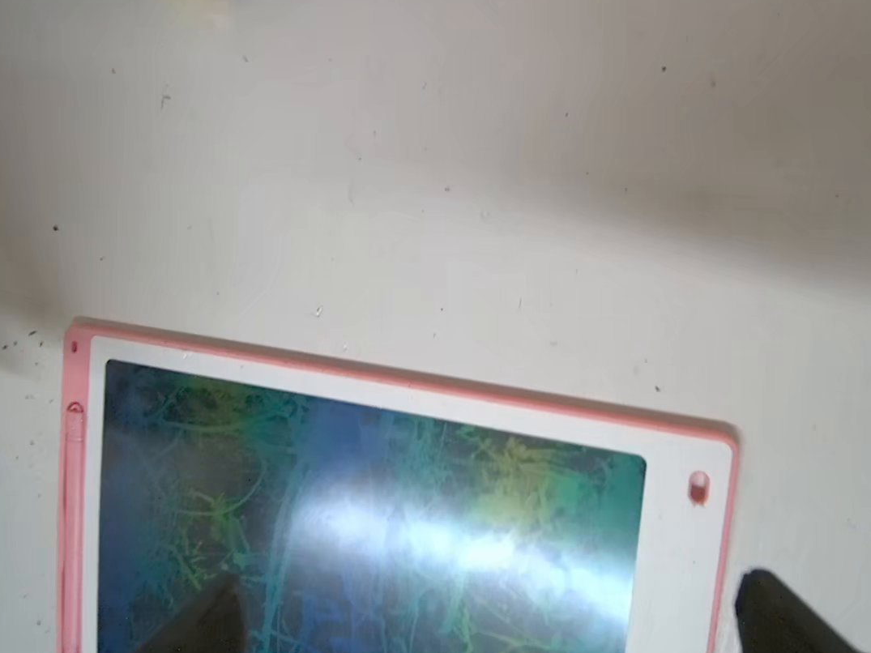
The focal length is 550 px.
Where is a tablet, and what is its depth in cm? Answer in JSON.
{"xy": [469, 545], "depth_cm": 20.8}
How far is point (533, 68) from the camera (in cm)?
19.5
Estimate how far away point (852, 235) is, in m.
0.17
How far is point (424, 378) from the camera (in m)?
0.21
